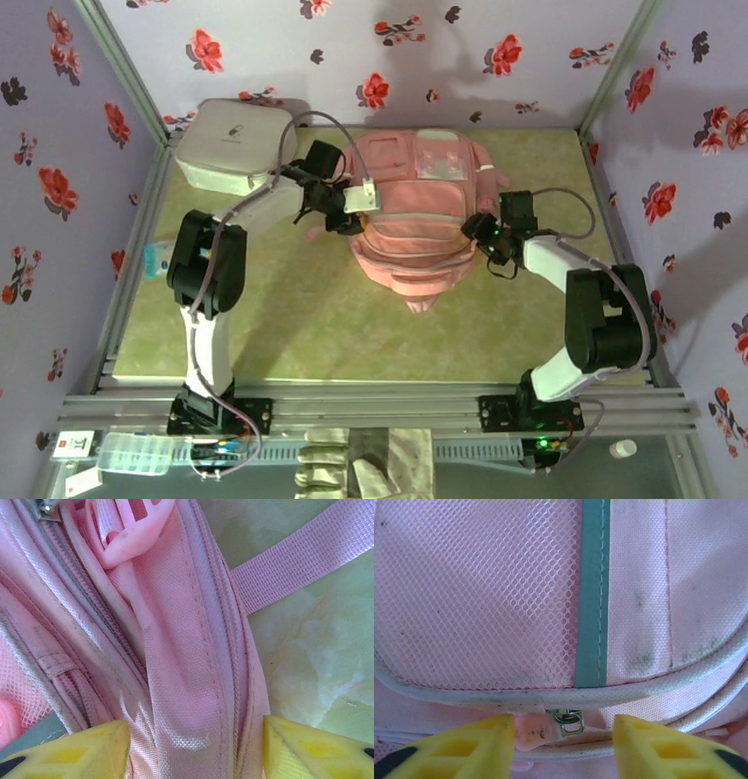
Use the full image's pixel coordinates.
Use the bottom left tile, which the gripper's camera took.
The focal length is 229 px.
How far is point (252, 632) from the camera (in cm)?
12.4
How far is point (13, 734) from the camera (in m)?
0.112
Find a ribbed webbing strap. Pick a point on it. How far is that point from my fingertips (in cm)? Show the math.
Where the fingertips would meet: at (192, 728), depth ≈ 9.3 cm
Ribbed webbing strap: at (304, 554), depth ≈ 10.8 cm
Forward = object depth - fingertip depth = 10.8 - 9.3 = 1.5 cm
Right of the fingertips ≈ 5.4 cm
Down from the fingertips ≈ -7.7 cm
Straight-line distance = sqrt(forward^2 + right^2 + down^2) = sqrt(1.5^2 + 5.4^2 + (-7.7)^2) = 9.5 cm
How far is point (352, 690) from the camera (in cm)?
10.2
